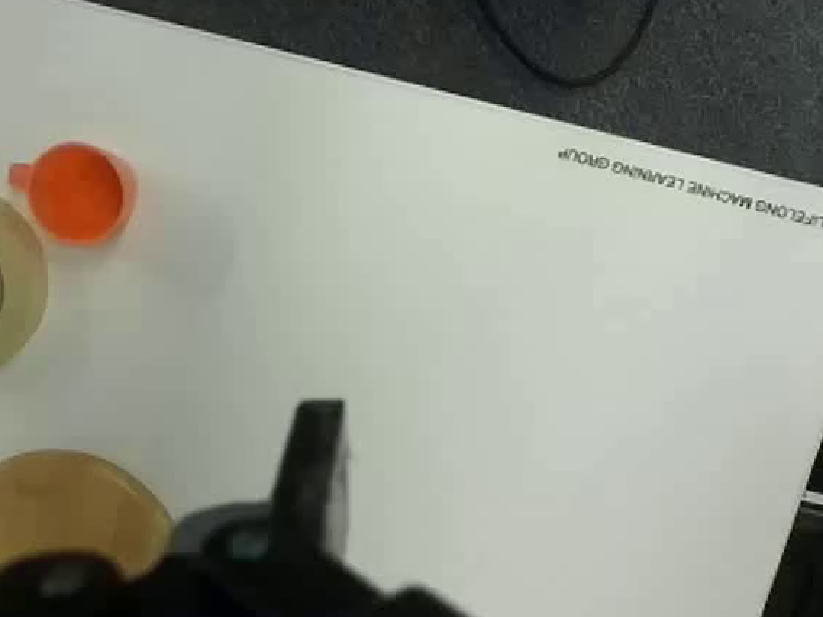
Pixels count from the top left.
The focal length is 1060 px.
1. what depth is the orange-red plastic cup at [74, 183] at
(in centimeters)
~62.4 cm
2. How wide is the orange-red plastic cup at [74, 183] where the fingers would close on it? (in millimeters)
~63 mm
